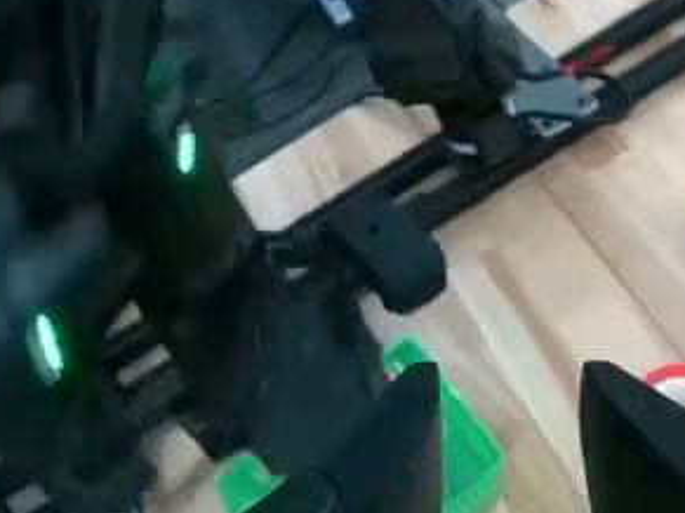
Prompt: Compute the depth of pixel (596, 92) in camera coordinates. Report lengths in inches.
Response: 22.9 in

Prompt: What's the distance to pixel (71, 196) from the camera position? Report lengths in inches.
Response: 9.2 in

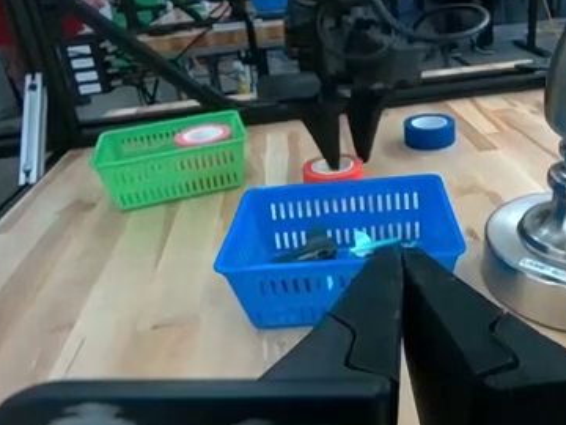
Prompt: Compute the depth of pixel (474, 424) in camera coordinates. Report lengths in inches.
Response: 2.4 in

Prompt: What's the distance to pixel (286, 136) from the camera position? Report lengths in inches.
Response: 27.3 in

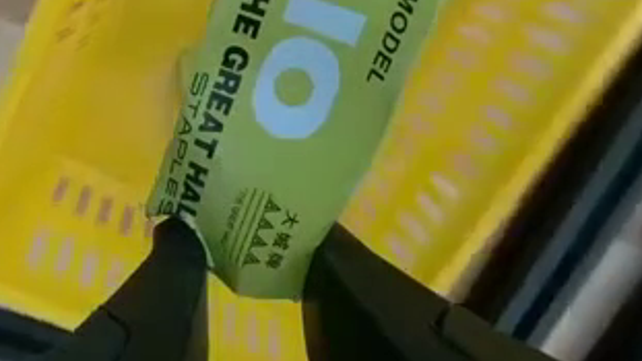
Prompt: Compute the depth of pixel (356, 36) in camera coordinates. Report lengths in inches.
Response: 3.4 in

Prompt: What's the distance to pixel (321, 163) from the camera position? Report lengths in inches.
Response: 3.7 in

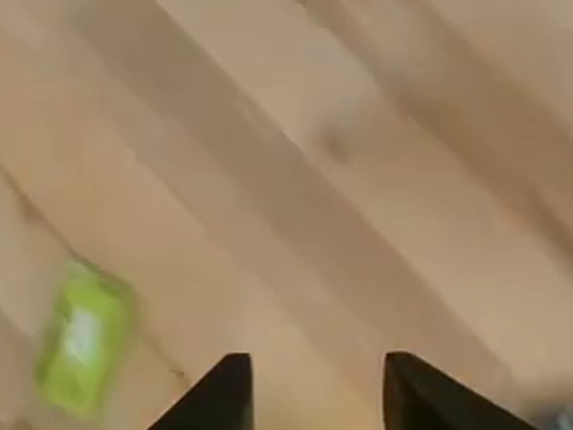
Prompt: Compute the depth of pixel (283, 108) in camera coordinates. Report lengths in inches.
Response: 9.3 in

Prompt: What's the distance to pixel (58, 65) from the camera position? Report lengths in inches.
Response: 10.0 in

